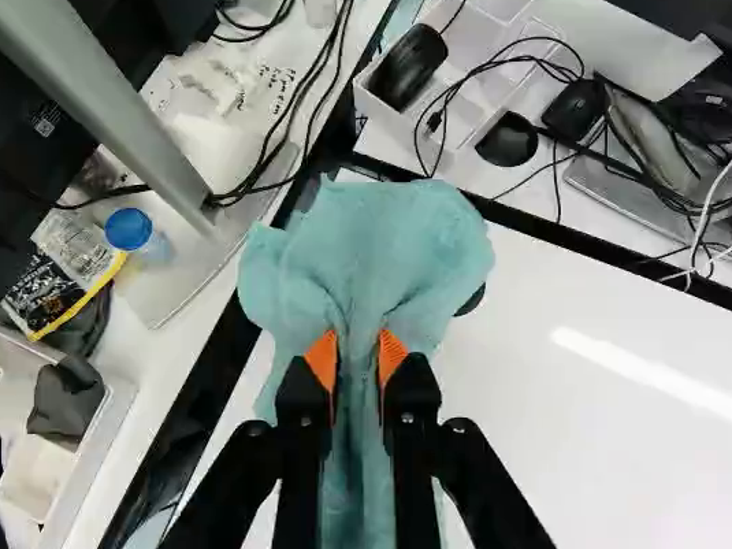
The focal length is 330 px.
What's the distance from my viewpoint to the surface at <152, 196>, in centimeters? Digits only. 46.4
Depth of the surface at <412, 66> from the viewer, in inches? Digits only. 15.9
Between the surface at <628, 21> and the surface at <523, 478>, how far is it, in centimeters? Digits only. 52.2
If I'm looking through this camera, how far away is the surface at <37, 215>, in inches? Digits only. 11.9
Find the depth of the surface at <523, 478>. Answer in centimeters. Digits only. 33.8
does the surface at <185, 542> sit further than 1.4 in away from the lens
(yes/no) yes
